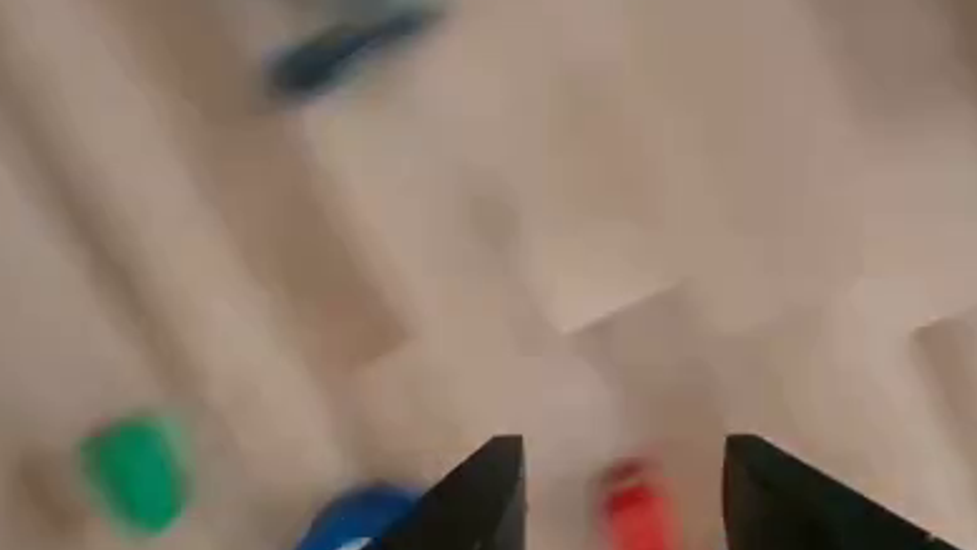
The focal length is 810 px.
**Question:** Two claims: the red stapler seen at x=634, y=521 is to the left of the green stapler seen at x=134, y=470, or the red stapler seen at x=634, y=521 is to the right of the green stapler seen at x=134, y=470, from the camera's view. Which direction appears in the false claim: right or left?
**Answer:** left

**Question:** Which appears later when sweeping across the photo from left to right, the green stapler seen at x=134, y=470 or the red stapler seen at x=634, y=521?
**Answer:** the red stapler

